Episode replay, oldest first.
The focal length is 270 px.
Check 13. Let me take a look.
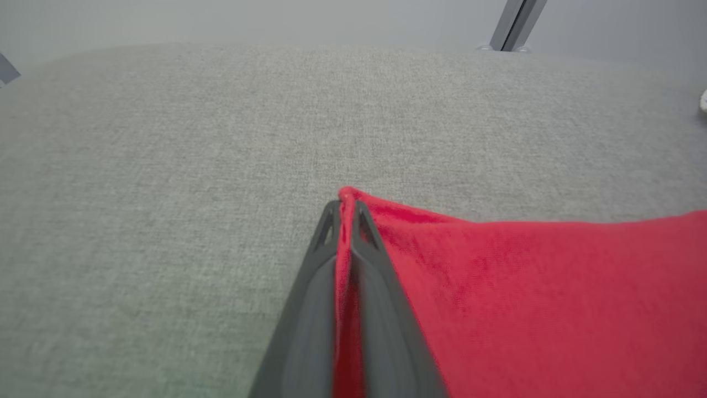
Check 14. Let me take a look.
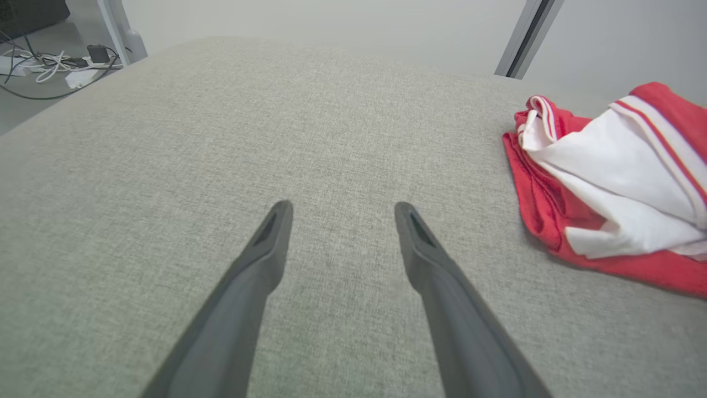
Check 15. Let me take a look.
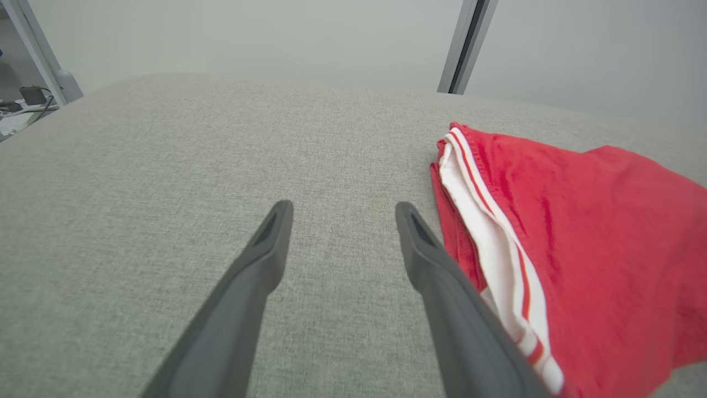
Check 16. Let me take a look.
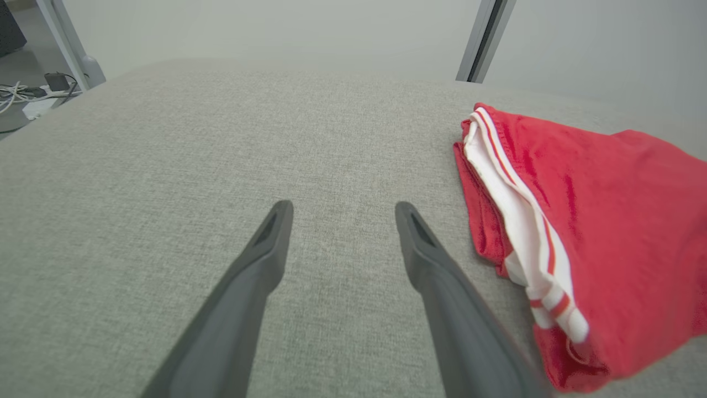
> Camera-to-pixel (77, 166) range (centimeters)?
19.3 centimeters
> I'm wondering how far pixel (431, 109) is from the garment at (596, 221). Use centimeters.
18.1 centimeters
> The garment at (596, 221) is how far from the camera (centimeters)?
15.0 centimeters
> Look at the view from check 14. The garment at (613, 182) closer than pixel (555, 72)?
Yes
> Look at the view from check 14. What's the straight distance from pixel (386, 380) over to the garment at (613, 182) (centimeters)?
17.6 centimeters
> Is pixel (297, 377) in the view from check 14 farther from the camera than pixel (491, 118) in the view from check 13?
No
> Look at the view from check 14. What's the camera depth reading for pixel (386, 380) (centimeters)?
11.0 centimeters
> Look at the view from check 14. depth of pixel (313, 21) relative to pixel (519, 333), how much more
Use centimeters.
52.1 centimeters
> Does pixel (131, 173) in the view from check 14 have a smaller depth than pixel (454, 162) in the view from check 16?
Yes
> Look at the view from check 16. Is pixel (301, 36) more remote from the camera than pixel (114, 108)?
Yes
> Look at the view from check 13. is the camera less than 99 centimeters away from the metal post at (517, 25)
Yes
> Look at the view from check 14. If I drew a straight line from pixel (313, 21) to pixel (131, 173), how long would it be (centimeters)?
61.7 centimeters
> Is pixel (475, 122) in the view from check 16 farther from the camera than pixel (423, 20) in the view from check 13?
No
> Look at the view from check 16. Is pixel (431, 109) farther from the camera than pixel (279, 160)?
Yes
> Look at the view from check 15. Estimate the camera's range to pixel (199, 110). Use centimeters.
28.5 centimeters
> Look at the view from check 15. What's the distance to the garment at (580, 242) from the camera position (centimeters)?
15.6 centimeters
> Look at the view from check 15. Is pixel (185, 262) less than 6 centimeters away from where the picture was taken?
No
